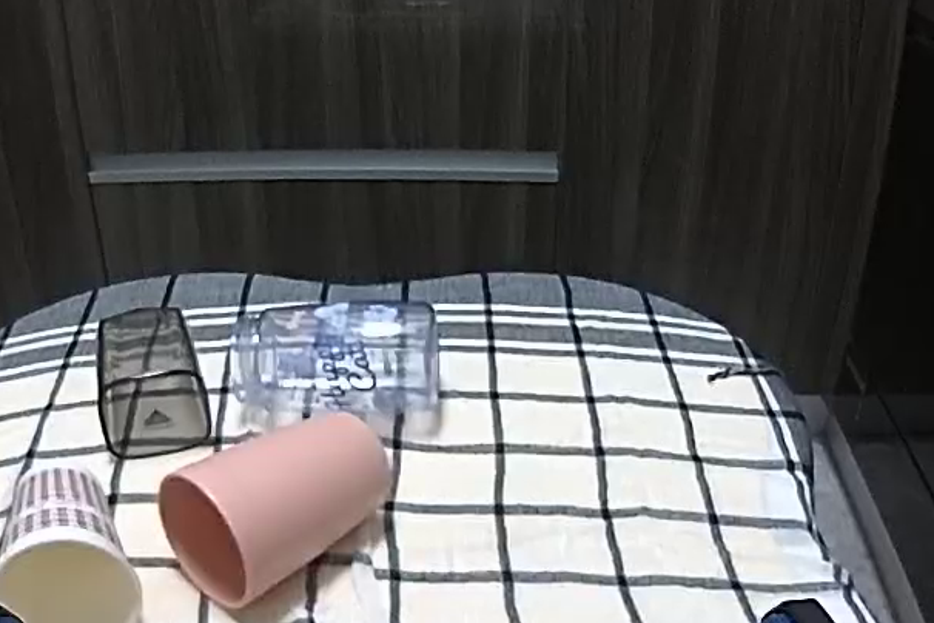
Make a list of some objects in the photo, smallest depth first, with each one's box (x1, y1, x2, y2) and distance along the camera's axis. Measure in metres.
pink cup: [157, 413, 391, 611]; 0.430 m
clear plastic bottle: [231, 301, 441, 432]; 0.560 m

